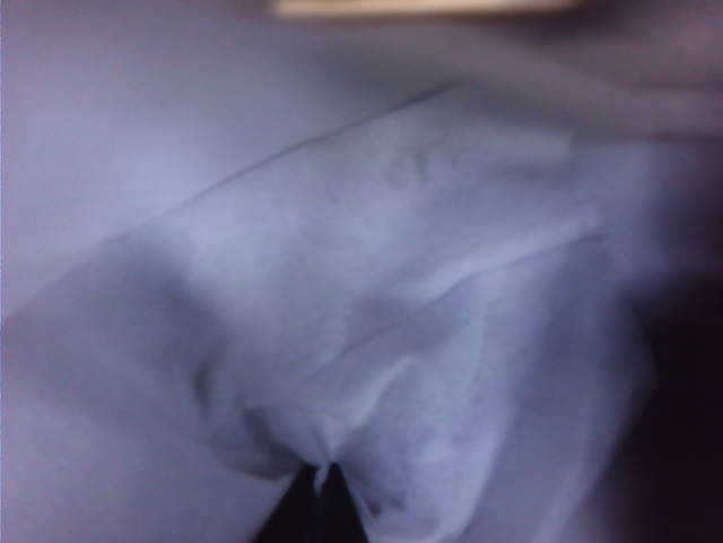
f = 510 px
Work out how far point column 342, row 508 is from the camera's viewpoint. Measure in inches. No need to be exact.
3 in
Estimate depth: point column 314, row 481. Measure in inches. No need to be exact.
3 in
